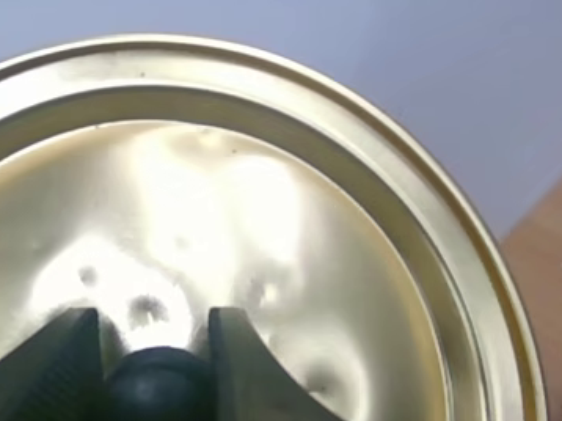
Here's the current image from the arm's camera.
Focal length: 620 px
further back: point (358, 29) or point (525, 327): point (358, 29)
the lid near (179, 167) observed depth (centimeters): 14.2
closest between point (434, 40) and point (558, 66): point (434, 40)
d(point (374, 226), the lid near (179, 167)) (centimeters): 4.8
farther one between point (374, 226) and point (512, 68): point (512, 68)
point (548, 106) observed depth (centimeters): 50.2
